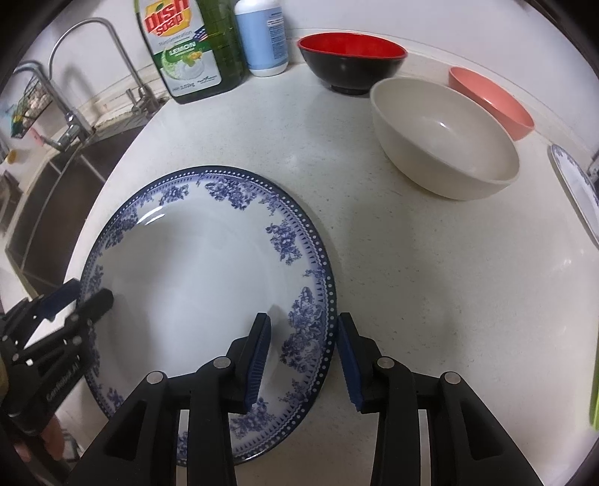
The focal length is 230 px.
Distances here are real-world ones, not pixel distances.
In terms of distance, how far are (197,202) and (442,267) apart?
175 mm

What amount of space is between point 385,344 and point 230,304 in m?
0.09

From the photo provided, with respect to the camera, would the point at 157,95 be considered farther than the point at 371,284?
Yes

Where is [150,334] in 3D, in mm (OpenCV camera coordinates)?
(-102, 52, 123)

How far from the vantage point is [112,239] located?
144 mm

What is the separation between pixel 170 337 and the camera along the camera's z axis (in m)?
0.12

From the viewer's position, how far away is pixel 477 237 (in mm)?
135

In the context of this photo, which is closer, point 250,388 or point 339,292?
point 250,388

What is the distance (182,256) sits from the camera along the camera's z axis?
0.14 m

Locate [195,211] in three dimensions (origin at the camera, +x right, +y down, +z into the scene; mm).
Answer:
(-77, -33, 152)

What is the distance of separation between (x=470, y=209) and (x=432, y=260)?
0.205ft

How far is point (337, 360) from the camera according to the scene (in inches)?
4.53

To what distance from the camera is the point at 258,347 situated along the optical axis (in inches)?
3.51

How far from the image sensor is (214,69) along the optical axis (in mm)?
193

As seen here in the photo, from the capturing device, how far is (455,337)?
0.370 ft

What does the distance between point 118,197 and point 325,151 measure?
21.4cm

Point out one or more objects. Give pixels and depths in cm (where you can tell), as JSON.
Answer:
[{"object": "pink bowl", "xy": [490, 101]}, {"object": "red-and-black bowl", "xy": [352, 56]}, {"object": "large blue-and-white floral plate", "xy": [195, 280], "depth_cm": 13.5}, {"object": "cream bowl", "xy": [446, 138], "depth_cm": 16.5}, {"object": "smaller patterned plate", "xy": [577, 183]}]
